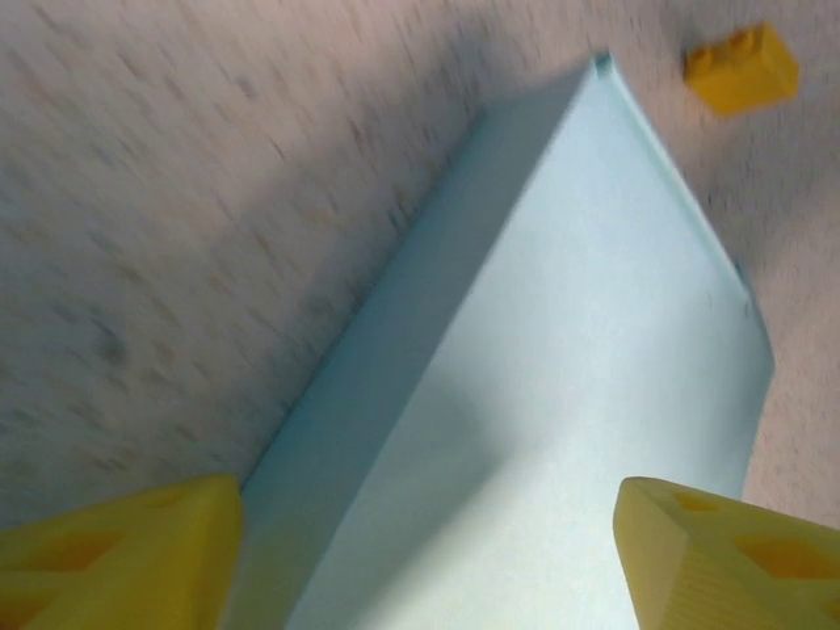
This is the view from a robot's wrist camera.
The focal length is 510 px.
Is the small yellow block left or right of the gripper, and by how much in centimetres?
13.1 centimetres to the right.

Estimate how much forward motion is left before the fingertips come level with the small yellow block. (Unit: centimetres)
17.0 centimetres.

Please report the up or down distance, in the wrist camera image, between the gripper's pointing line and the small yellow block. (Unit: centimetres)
6.8 centimetres up.

